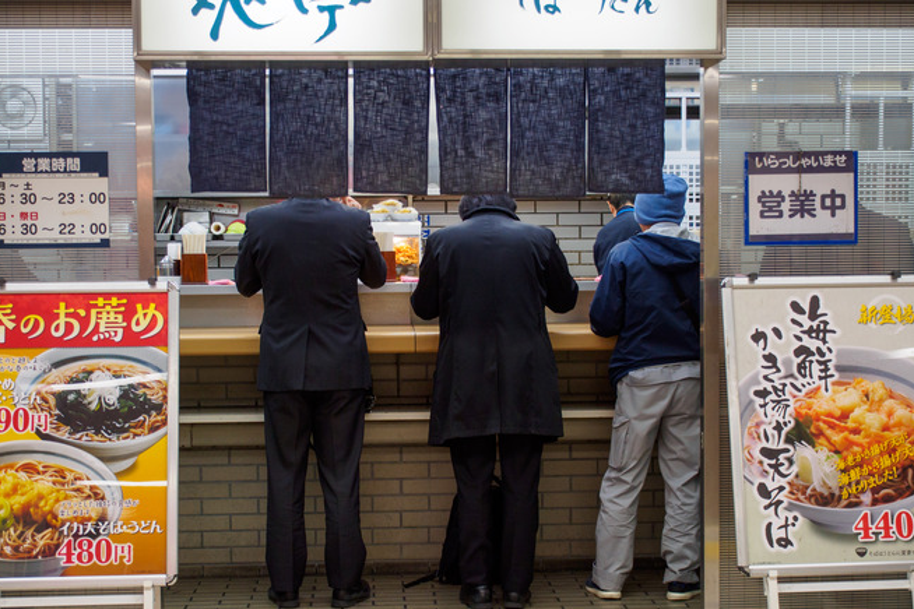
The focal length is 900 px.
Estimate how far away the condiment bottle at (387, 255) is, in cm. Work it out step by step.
Opposite edges: (381, 231), (394, 281)
Real size ≈ 28.0 cm
Size in pixels = √((394 - 381)² + (281 - 231)²) = 52 px
Depth = focal length × real size / size in pixels = 900 × 28.0 / 52 = 484.6 cm
